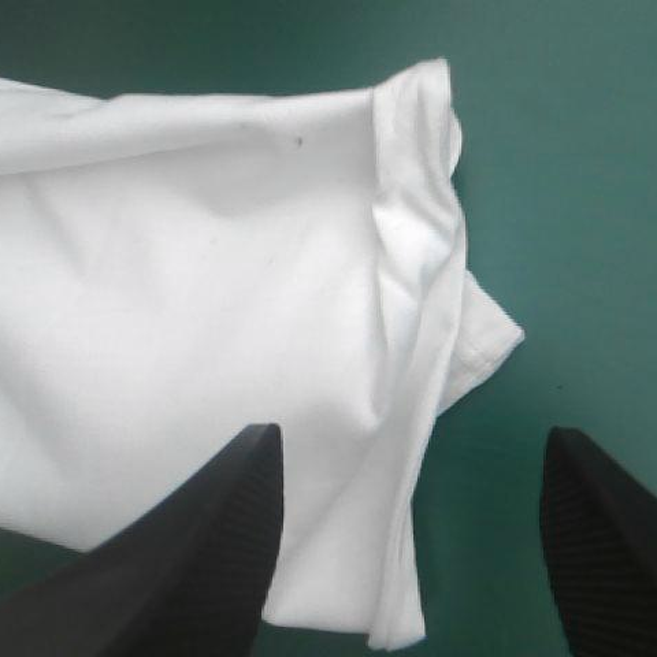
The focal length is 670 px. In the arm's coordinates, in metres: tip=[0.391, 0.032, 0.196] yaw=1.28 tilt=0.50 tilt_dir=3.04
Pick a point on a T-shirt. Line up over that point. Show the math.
T-shirt: at (197, 267)
Where the gripper would land: (440, 431)
Offset right in the image ≈ -0.089 m
Offset up in the image ≈ 0.057 m
Image right, in the arm's axes = (cos(yaw), sin(yaw)) = (cos(1.28), sin(1.28)) = (0.287, 0.958)
Image up, in the arm's axes = (-sin(yaw), cos(yaw)) = (-0.958, 0.287)
Move = offset right · image right + offset up · image up = -0.089 · (0.287, 0.958) + 0.057 · (-0.958, 0.287) = (-0.080, -0.069) m
Target = tip + move = (0.391, 0.032) + (-0.080, -0.069) = (0.311, -0.037) m
Length of the move = √((-0.080)² + (-0.069)²) = 0.106 m
Lined up already (within 0.02 m)? 0.106 ≥ 0.02, so no
